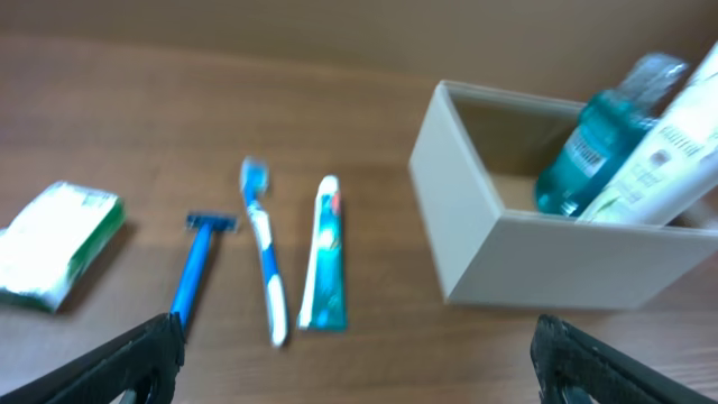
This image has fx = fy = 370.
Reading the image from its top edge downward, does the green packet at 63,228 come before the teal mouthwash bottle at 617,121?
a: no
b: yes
a

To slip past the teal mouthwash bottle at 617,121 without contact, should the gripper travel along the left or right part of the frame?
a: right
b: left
b

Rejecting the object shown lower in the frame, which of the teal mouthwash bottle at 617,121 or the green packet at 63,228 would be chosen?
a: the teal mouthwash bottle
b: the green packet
a

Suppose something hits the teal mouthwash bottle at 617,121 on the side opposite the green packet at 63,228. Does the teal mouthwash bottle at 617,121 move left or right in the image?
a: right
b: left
b

